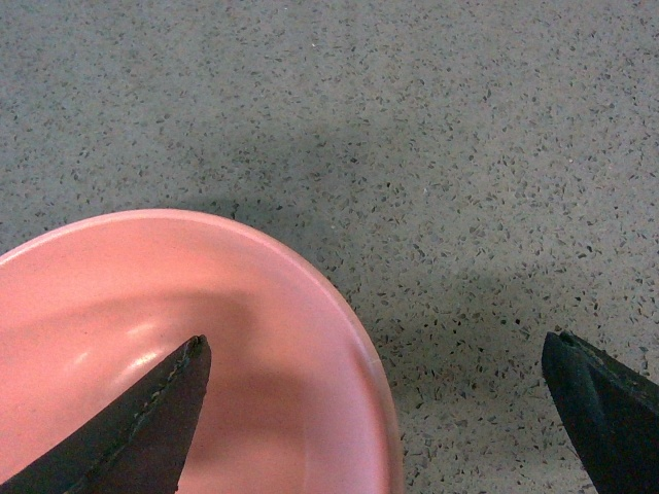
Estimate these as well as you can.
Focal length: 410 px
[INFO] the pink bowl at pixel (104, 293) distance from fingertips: 0.088 m
